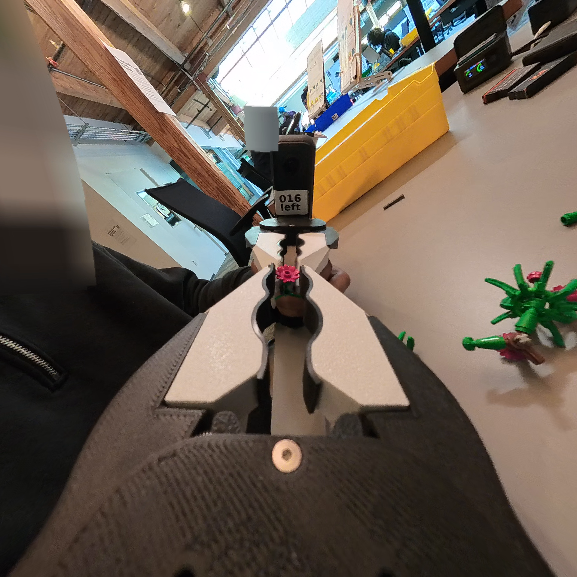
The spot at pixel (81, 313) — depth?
About 10.5 inches.
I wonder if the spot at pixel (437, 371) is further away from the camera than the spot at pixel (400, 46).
No.
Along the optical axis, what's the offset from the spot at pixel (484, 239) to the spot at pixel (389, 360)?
About -5.1 inches.
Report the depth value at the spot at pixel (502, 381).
About 5.2 inches.
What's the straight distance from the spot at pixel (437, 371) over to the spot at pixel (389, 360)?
About 4.3 inches.
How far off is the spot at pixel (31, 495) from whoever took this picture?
About 6.6 inches.
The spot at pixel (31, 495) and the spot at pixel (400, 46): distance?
About 205.5 inches.
